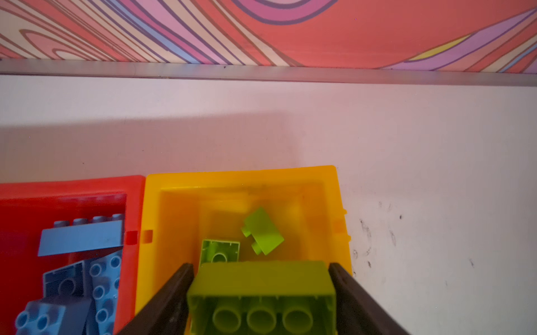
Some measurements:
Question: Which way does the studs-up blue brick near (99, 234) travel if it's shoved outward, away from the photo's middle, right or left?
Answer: left

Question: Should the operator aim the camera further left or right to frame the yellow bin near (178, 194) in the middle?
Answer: left

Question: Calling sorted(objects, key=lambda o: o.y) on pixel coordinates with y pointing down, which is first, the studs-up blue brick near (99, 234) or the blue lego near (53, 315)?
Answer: the studs-up blue brick

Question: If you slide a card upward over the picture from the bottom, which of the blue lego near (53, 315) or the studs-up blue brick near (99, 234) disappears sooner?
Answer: the blue lego

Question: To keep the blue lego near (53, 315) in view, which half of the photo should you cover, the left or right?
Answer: right

